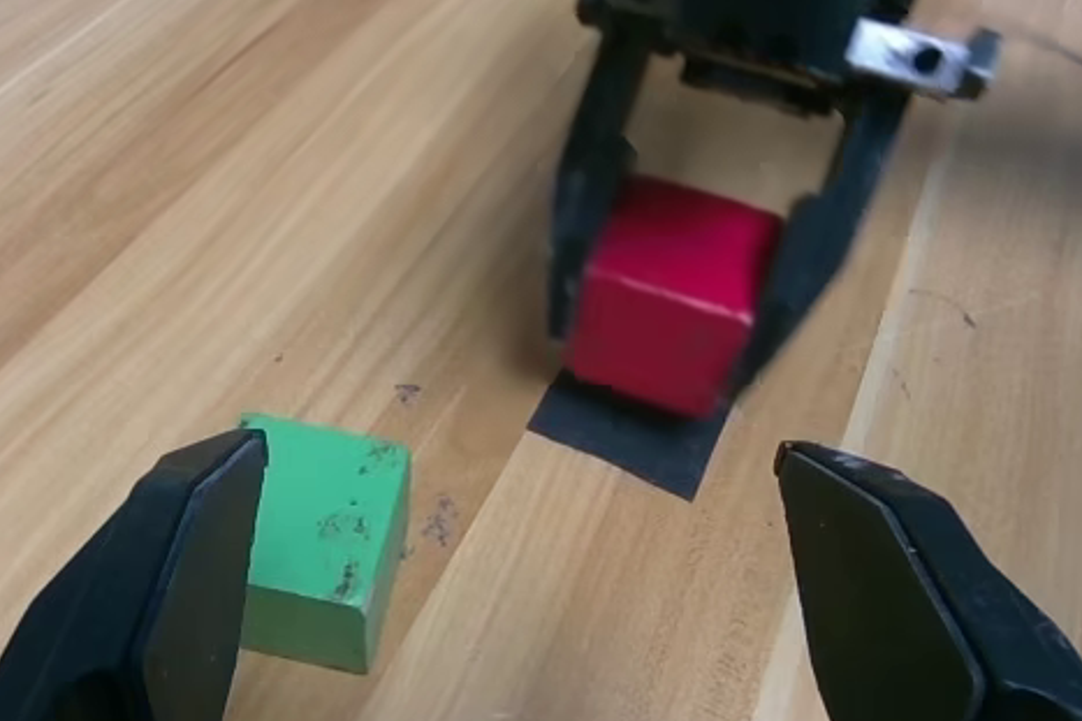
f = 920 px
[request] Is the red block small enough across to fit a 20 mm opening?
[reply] No
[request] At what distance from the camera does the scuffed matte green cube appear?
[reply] 188 mm
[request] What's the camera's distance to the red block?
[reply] 211 mm
